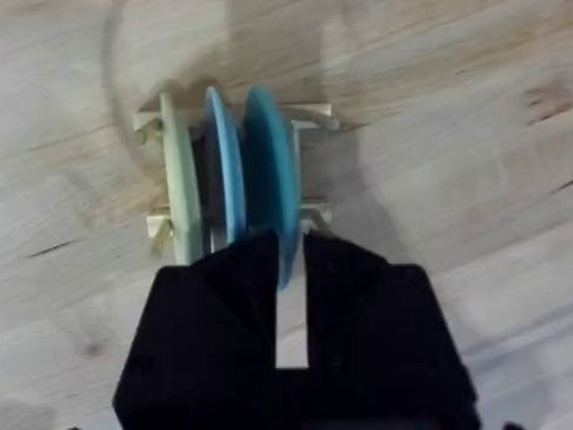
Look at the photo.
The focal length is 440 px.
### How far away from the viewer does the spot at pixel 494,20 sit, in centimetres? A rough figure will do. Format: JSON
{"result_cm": 30}

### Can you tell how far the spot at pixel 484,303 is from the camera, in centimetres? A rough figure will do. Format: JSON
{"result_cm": 37}

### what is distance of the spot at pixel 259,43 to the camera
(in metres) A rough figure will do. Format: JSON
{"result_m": 0.28}

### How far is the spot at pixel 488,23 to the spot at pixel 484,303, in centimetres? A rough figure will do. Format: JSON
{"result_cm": 22}

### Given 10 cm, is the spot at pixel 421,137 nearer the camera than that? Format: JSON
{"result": false}

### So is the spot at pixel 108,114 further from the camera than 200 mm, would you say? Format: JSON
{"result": true}

